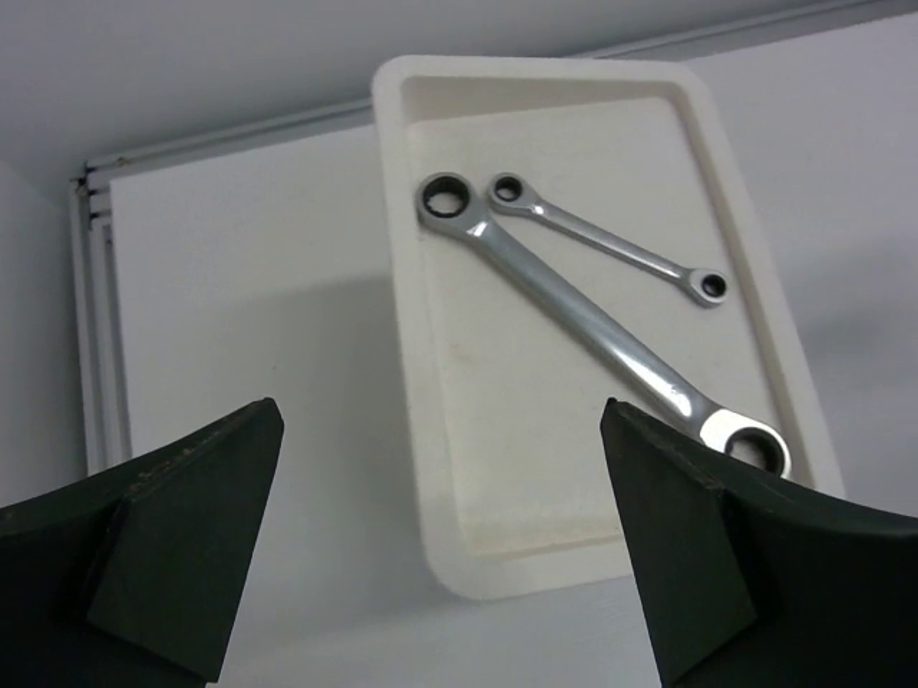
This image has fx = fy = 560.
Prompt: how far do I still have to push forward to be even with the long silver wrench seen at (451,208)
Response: About 17.0cm

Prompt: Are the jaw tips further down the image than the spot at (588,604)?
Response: No

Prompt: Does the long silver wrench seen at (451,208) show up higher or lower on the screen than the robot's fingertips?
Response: Higher

